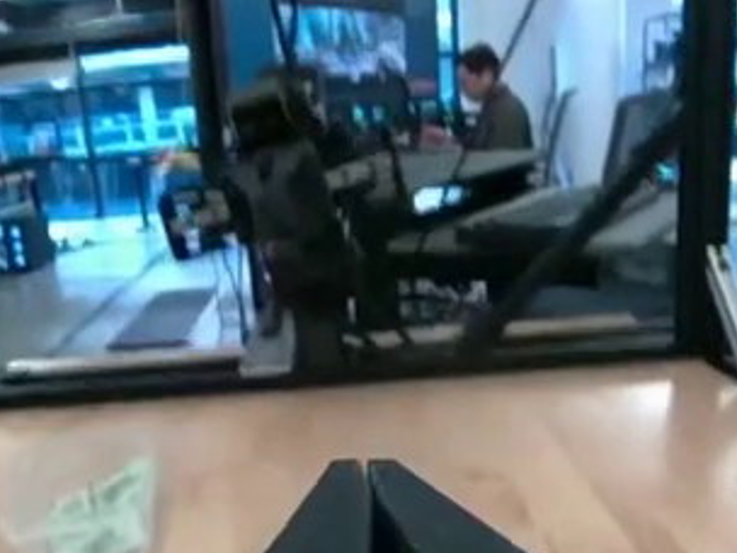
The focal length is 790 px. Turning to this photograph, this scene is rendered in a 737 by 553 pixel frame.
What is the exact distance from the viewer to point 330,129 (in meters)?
0.614

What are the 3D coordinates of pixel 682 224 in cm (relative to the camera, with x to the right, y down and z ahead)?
(27.5, -4.4, 73.4)

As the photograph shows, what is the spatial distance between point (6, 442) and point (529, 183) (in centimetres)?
115.4

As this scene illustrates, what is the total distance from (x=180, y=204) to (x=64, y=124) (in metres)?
4.864

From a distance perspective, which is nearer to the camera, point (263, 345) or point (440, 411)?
point (440, 411)

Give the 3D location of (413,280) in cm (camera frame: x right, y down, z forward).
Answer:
(6.1, 0.7, 114.1)

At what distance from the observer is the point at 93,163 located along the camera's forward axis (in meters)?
5.048

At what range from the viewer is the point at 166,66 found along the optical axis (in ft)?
16.248

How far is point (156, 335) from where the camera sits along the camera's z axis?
12.620 feet

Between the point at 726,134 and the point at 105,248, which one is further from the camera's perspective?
the point at 105,248

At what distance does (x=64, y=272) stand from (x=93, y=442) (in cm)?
485.7

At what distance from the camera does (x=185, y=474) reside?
57.1 cm

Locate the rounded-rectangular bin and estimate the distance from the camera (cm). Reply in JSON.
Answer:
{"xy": [86, 520], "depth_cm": 45.7}

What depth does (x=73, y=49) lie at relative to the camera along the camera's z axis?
504.1 centimetres

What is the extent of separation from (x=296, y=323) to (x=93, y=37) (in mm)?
4892

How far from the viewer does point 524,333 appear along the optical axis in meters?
0.827

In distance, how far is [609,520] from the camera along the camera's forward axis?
1.560 feet

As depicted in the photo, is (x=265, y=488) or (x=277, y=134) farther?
(x=277, y=134)
